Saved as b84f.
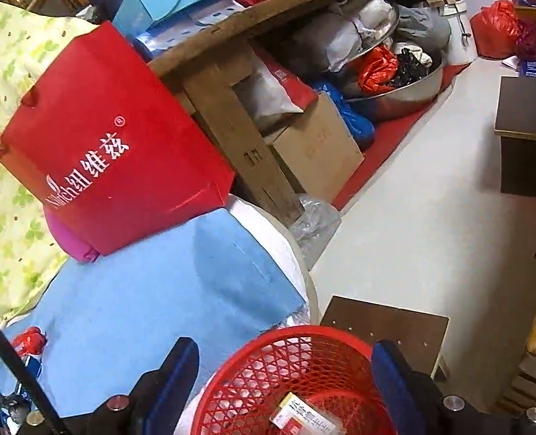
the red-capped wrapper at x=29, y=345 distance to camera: 46 centimetres
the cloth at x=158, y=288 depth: 40 centimetres
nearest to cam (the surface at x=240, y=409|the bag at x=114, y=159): The surface at x=240, y=409
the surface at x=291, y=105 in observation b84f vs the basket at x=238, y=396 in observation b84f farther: The surface at x=291, y=105 in observation b84f
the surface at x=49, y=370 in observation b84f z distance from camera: 42 centimetres
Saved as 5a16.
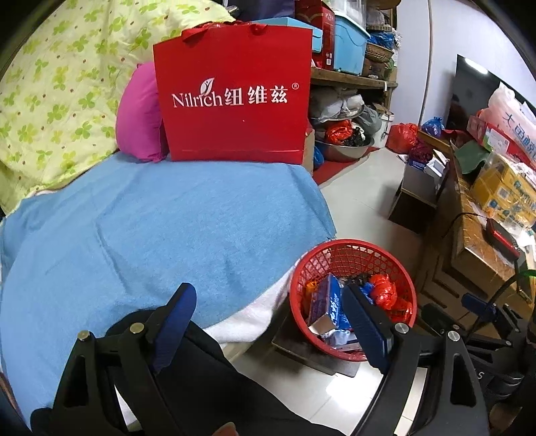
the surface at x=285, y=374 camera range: 50 centimetres
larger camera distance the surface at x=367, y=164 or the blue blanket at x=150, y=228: The surface at x=367, y=164
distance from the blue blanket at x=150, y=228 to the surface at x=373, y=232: 91 centimetres
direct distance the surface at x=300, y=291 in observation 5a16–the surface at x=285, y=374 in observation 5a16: 35 centimetres
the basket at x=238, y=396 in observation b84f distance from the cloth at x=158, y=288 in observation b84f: 18 centimetres
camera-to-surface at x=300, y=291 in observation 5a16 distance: 36 centimetres
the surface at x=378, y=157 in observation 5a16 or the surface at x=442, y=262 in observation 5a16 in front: The surface at x=442, y=262 in observation 5a16
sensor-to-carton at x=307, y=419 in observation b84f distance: 31 centimetres
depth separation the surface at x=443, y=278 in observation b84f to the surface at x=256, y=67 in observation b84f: 13 centimetres
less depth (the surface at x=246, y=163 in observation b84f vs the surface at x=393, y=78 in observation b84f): The surface at x=246, y=163 in observation b84f
